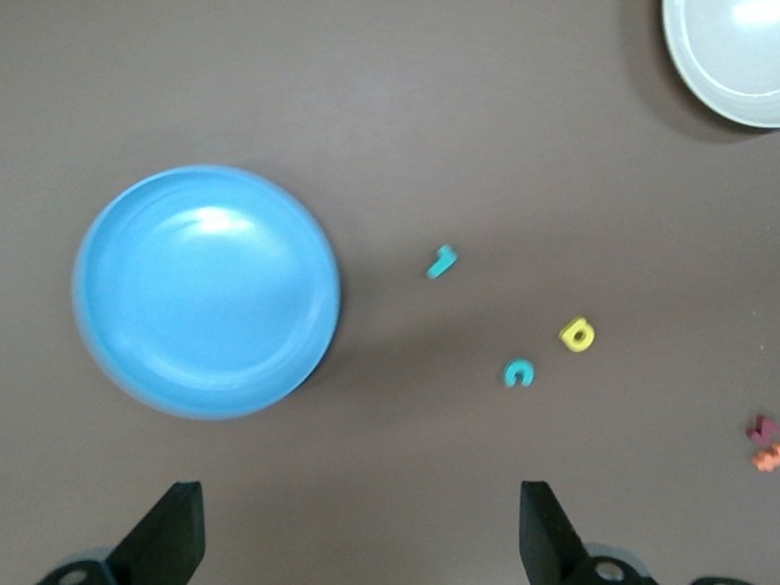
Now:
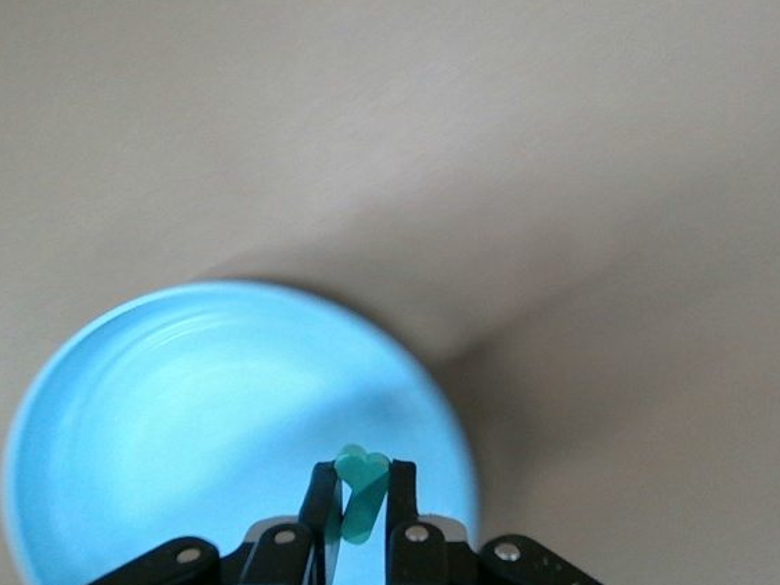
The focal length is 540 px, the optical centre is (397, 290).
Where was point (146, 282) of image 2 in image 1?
[189, 162]
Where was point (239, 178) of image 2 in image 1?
[257, 121]
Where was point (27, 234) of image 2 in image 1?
[127, 117]
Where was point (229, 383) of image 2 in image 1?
[222, 229]
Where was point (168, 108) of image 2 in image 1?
[229, 73]
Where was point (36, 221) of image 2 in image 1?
[135, 111]
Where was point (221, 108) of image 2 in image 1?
[257, 82]
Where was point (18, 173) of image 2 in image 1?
[133, 82]
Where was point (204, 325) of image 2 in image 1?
[218, 193]
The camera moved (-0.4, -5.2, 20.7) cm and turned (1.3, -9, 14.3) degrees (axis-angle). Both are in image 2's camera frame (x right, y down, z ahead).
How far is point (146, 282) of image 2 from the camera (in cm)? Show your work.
In image 1: (189, 162)
Lens distortion: small
Without the rotation = (189, 162) rotated by (-1.3, 9, -14.3) degrees = (260, 223)
Parallax in x = 260 - 146 = 114 px
Pixels from centre = 260 - 397 = -137 px
Depth = (focal length * move right - pixels from centre * move ahead) / parallax = (540 * (-0.4) - (-137) * 20.7) / 114 = (-216 - (-2835.9)) / 114 = 2619.9 / 114 = 23.0 cm
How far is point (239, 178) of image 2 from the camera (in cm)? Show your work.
In image 1: (257, 121)
Lens distortion: small
Without the rotation = (257, 121) rotated by (-1.3, 9, -14.3) degrees = (310, 167)
Parallax in x = 310 - 239 = 71 px
Pixels from centre = 310 - 397 = -87 px
Depth = (focal length * move right - pixels from centre * move ahead) / parallax = (540 * (-0.4) - (-87) * 20.7) / 71 = (-216 - (-1800.9)) / 71 = 1584.9 / 71 = 22.3 cm
